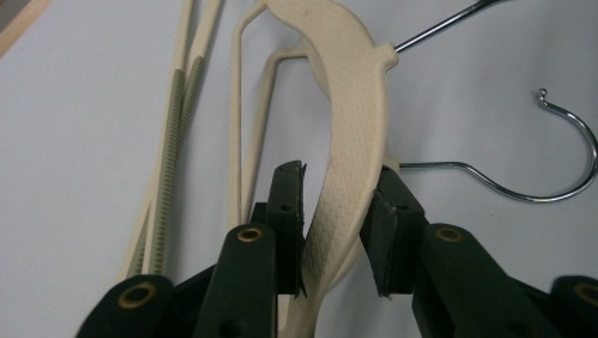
Q: How far is the point at (23, 213) from me, looking through this camera? A rough figure will do. Use a full sentence.
A: In this image, the depth of the point at (23, 213) is roughly 19 cm.
Q: Quick one: depth of the point at (346, 154)? A rough figure will do. Use a full sentence.
A: The distance between the camera and the point at (346, 154) comes out to 8 cm.
Q: What's the z-distance of the point at (282, 262) from the camera? A rough figure will do. Use a full sentence.
A: In this image, the depth of the point at (282, 262) is roughly 7 cm.
